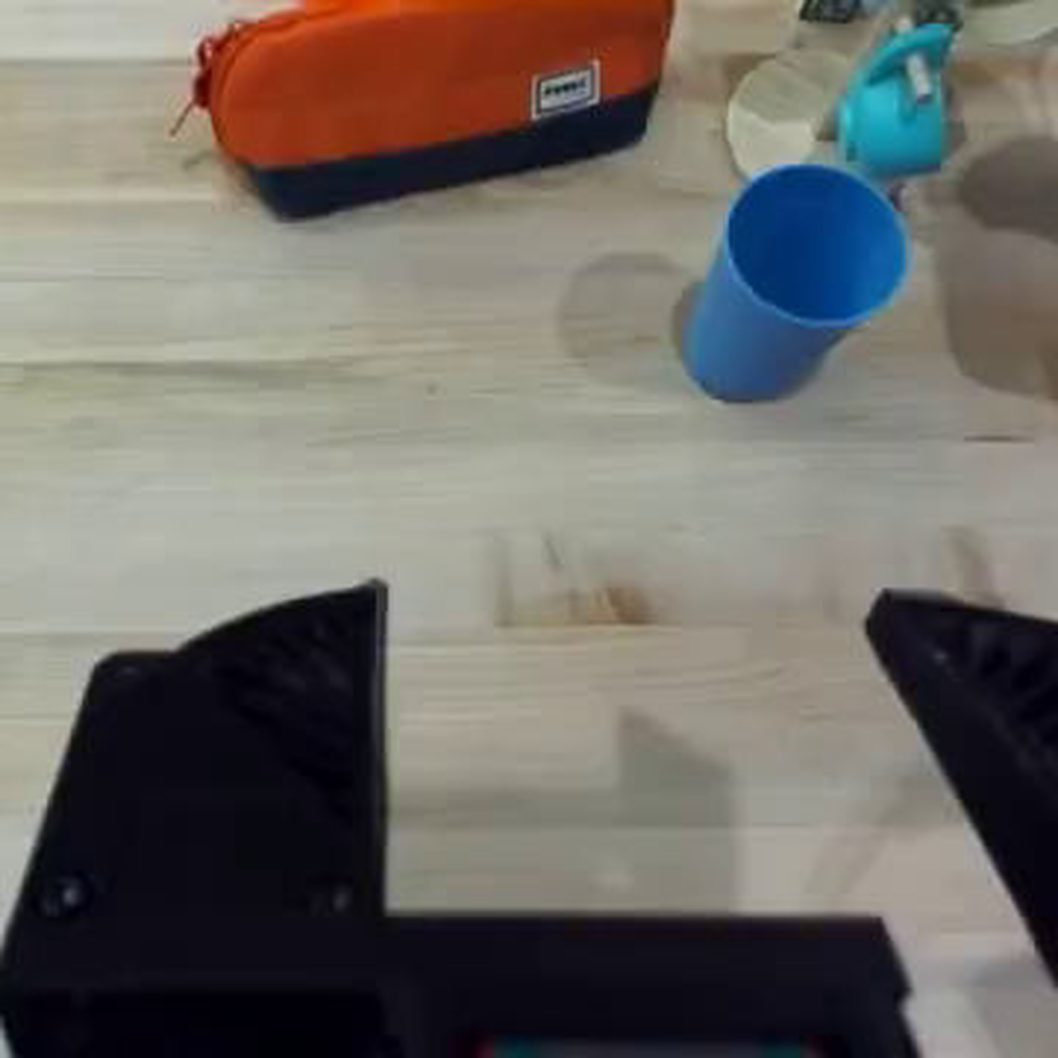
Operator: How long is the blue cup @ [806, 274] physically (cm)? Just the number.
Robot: 10.9
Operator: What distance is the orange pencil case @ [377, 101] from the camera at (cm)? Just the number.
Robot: 50.7
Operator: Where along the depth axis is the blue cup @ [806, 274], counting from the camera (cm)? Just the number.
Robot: 50.0
